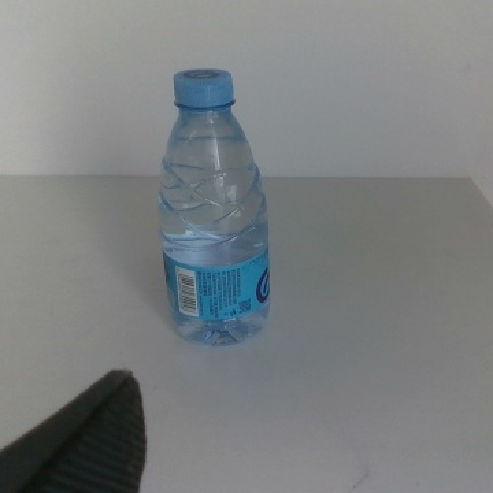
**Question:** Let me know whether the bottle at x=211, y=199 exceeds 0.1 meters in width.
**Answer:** Nope

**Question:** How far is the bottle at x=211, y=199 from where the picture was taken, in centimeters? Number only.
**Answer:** 35.1

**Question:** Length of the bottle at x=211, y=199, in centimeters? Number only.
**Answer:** 16.5

